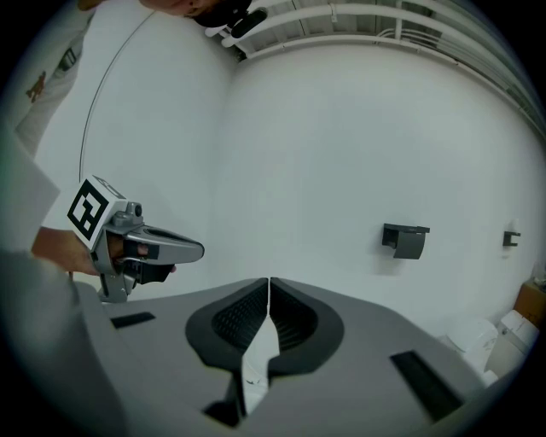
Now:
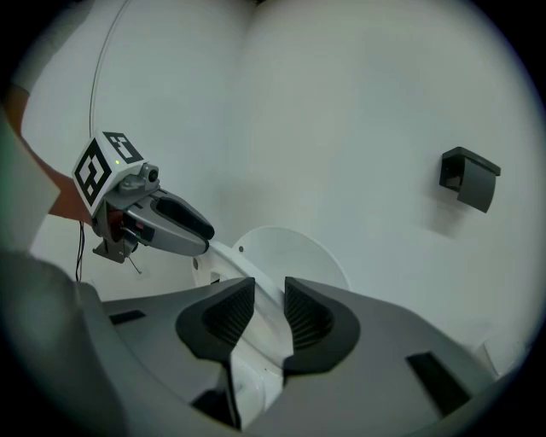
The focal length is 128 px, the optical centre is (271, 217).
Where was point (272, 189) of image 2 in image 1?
[257, 255]
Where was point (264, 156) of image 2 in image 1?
[248, 226]
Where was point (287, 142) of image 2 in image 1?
[268, 218]
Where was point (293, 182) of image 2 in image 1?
[274, 250]
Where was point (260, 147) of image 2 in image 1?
[244, 218]
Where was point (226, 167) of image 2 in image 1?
[211, 229]
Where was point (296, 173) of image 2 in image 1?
[277, 243]
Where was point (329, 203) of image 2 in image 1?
[304, 266]
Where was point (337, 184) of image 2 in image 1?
[308, 252]
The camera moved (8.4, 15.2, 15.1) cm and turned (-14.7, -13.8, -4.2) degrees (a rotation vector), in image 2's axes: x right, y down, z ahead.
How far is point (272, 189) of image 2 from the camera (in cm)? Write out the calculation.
Same point in image 1: (257, 255)
Lens distortion: small
With the camera's turn undone = (257, 255) rotated by (14.7, 13.8, 4.2) degrees = (287, 221)
Shift in y = 221 - 189 = 32 px
Pixels from centre = 221 - 217 = 4 px
Depth = (focal length * move down - pixels from centre * move ahead) / shift = (128 * 15.2 - 4 * 15.1) / 32 = (1945.6 - 60.4) / 32 = 1885.2 / 32 = 58.9 cm
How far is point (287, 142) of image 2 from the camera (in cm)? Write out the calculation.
Same point in image 1: (268, 218)
Lens distortion: too large to triangulate
Depth by eye ~ 49.3 cm
